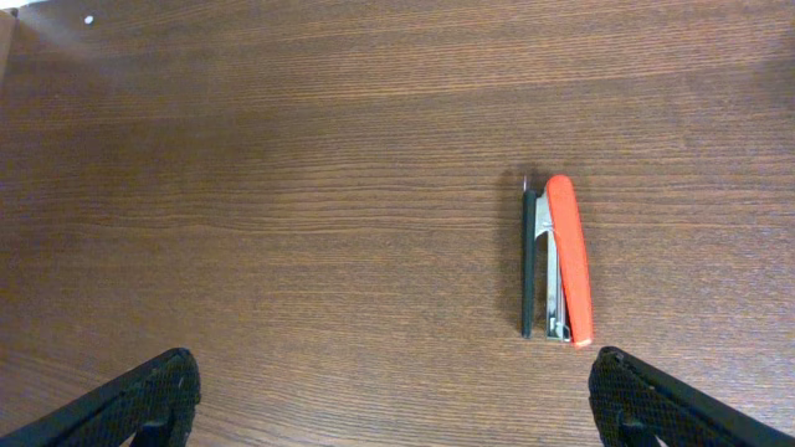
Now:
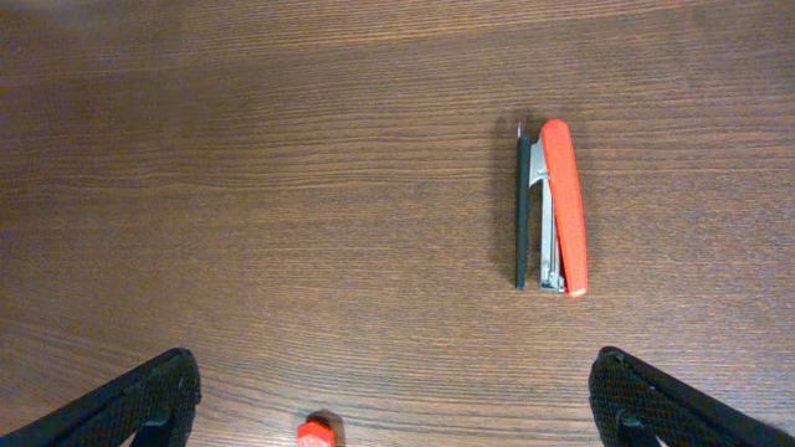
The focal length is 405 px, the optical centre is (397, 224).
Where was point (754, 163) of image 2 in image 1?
[751, 219]
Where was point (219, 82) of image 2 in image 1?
[240, 131]
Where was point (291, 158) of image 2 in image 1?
[306, 204]
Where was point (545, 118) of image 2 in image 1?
[550, 172]
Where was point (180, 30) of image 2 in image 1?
[206, 82]
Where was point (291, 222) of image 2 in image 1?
[304, 266]
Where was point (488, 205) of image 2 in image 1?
[495, 254]
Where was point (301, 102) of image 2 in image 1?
[317, 151]
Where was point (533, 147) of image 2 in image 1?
[538, 199]
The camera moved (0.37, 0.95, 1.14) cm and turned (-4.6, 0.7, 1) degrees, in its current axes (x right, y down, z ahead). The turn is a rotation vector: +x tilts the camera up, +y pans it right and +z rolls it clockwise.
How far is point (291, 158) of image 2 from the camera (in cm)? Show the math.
In image 1: (306, 204)
Lens distortion: small
Without the rotation = (306, 204) rotated by (4.6, -0.7, -1) degrees = (299, 173)
Parallax in y = 173 - 158 = 15 px
Pixels from centre = 173 - 224 = -51 px
Depth = (focal length * move down - pixels from centre * move ahead) / parallax = (405 * 0.95 - (-51) * 1.14) / 15 = (384.75 - (-58.14)) / 15 = 442.89 / 15 = 29.5 cm
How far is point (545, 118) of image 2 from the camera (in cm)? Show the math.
In image 1: (550, 172)
Lens distortion: small
Without the rotation = (550, 172) rotated by (4.6, -0.7, -1) degrees = (545, 136)
Parallax in y = 136 - 118 = 18 px
Pixels from centre = 136 - 224 = -88 px
Depth = (focal length * move down - pixels from centre * move ahead) / parallax = (405 * 0.95 - (-88) * 1.14) / 18 = (384.75 - (-100.32)) / 18 = 485.07 / 18 = 26.9 cm
